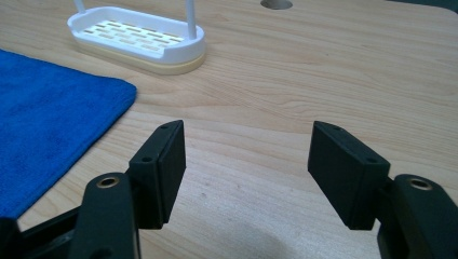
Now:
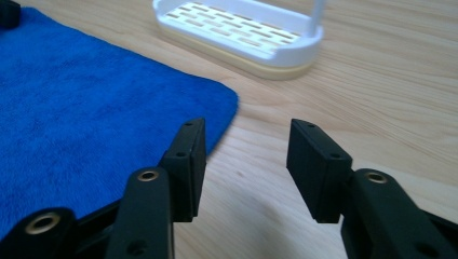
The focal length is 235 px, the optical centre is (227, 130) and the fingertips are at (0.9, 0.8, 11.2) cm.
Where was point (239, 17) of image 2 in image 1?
[146, 30]
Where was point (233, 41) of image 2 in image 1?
[137, 48]
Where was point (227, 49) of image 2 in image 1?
[130, 54]
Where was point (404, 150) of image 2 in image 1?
[259, 113]
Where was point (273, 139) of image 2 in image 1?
[162, 117]
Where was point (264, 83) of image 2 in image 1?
[161, 78]
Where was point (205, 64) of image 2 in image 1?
[115, 68]
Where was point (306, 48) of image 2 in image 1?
[188, 46]
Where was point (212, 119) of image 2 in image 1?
[109, 105]
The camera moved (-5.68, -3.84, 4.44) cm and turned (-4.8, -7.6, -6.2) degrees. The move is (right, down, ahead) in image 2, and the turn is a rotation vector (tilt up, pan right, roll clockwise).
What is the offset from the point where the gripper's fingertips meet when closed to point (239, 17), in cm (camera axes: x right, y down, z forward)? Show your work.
Same point in image 1: (146, 30)
Lens distortion: small
Corrected for the turn = (146, 30) rotated by (4.8, 7.6, 6.2) degrees = (189, 3)
Shift in x = 189 − 239 = -50 px
Pixels from centre = 189 − 227 = -38 px
Depth = (focal length × move right − pixels from centre × move ahead) / shift = (235 × (-5.68) − (-38) × 4.44) / (-50) = (-1334.8 − (-168.72)) / (-50) = -1166.08 / (-50) = 23.3 cm
Right of the camera = (x − centre x) × depth / focal length = (239 − 227) × 23.3 / 235 = 1.2 cm
Down from the camera = (y − centre y) × depth / focal length = (17 − 130) × 23.3 / 235 = -11.2 cm
Offset = (right, down, depth) − fingertips = (1.2, -11.2, 23.3) − (0.9, 0.8, 11.2) = (0.3, -12.0, 12.1) cm
Would closing now pinch that exact spot? no
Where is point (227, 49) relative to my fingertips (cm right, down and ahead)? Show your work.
Same point in image 1: (130, 54)
Lens distortion: small
Corrected for the turn = (130, 54) rotated by (4.8, 7.6, 6.2) degrees = (172, 27)
Shift in x = 172 − 227 = -55 px
Pixels from centre = 172 − 227 = -55 px
Depth = (focal length × move right − pixels from centre × move ahead) / shift = (235 × (-5.68) − (-55) × 4.44) / (-55) = (-1334.8 − (-244.2)) / (-55) = -1090.6 / (-55) = 19.8 cm
Right of the camera = (x − centre x) × depth / focal length = (227 − 227) × 19.8 / 235 = 0.0 cm
Down from the camera = (y − centre y) × depth / focal length = (49 − 130) × 19.8 / 235 = -6.8 cm
Offset = (right, down, depth) − fingertips = (0.0, -6.8, 19.8) − (0.9, 0.8, 11.2) = (-0.9, -7.6, 8.6) cm
Would closing now pinch that exact spot? no
